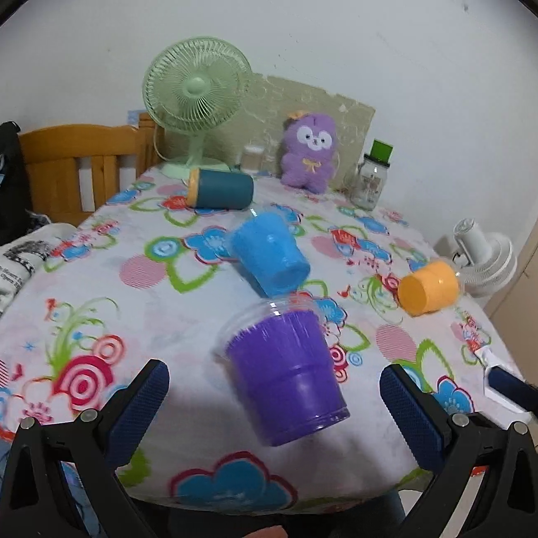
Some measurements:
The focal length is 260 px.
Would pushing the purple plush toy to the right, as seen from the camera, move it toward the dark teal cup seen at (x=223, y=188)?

no

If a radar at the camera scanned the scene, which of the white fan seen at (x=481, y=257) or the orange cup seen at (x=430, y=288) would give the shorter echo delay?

the orange cup

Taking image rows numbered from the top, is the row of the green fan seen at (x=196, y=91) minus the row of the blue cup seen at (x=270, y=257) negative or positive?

negative

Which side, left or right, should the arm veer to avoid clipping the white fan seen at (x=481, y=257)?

left

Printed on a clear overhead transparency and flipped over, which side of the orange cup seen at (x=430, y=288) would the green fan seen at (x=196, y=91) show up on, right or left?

right

